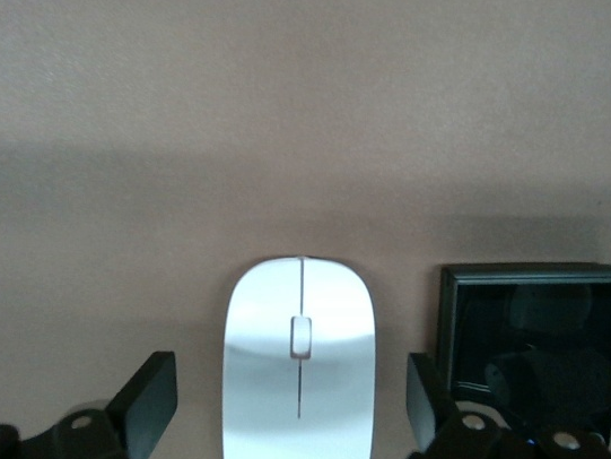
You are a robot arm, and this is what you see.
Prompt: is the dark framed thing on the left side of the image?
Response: No, the dark framed thing is on the right side.

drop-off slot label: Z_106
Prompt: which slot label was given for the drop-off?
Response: Z_106

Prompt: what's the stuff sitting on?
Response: a plain brownish-beige surface

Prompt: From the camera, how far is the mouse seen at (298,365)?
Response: 15.8 centimeters

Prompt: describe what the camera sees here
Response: A pale computer mouse lies on a plain brownish surface between black gripper fingers, with a glossy black framed object partly in view at the right.

